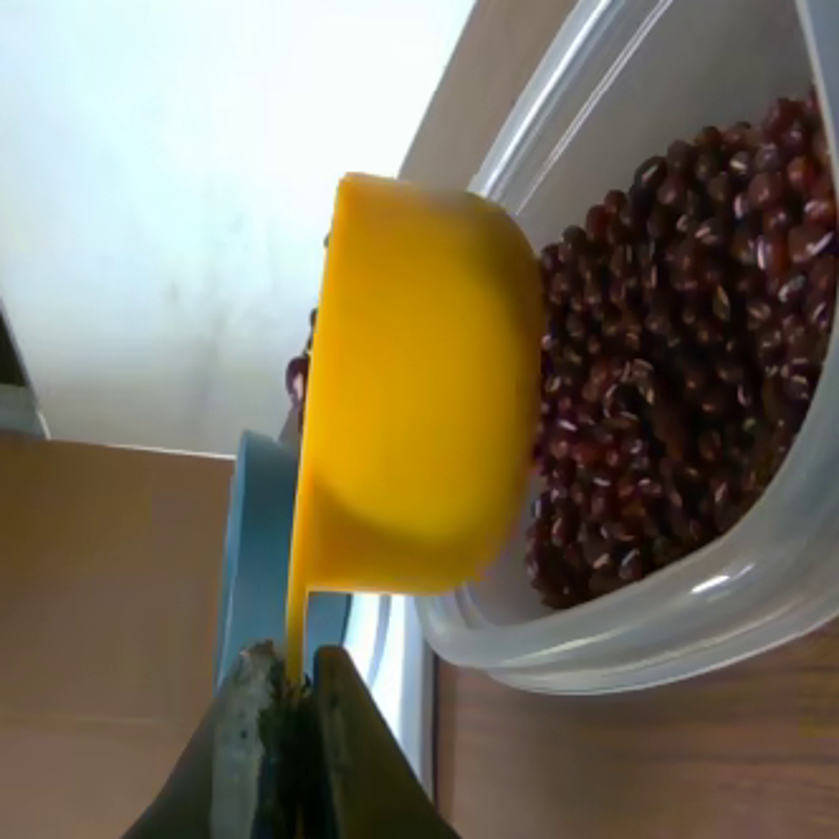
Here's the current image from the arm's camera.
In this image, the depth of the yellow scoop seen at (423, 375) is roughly 4 inches.
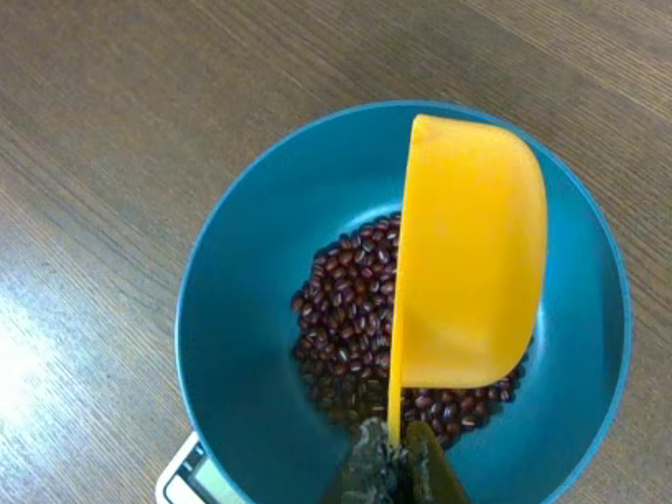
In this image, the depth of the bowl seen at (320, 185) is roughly 10 inches.
